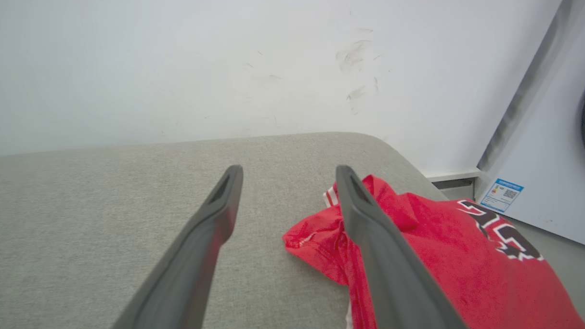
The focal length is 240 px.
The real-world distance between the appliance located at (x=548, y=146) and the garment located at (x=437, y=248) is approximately 666mm.
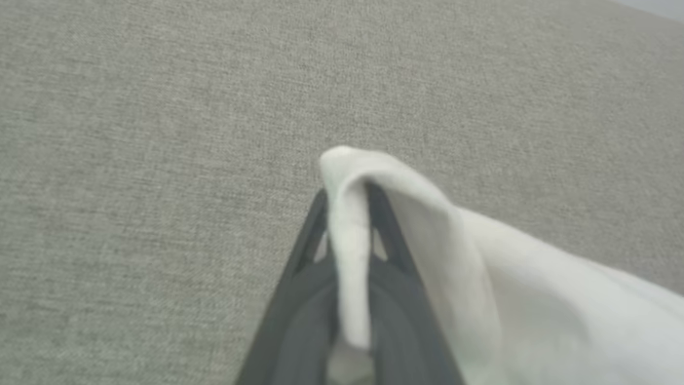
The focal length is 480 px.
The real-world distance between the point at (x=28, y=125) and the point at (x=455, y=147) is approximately 154mm.
